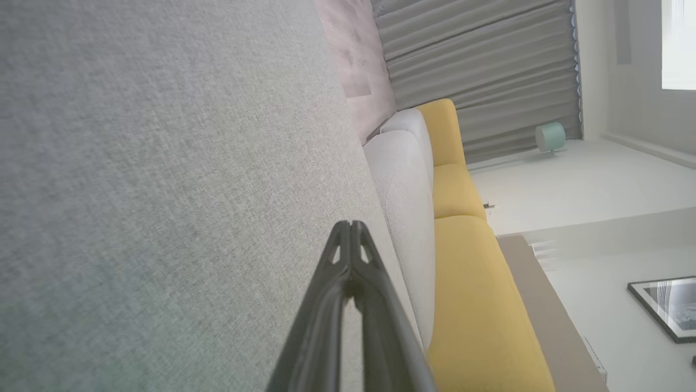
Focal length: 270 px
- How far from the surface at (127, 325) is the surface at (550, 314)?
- 1.6 m
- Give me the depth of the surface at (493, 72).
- 3.1 m
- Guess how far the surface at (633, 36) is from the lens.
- 2.3 m
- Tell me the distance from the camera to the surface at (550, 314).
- 1.2 m
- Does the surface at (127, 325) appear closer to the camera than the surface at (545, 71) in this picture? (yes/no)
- yes
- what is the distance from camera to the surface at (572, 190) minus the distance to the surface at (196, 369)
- 2.0 m
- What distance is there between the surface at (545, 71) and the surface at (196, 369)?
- 4.0 m
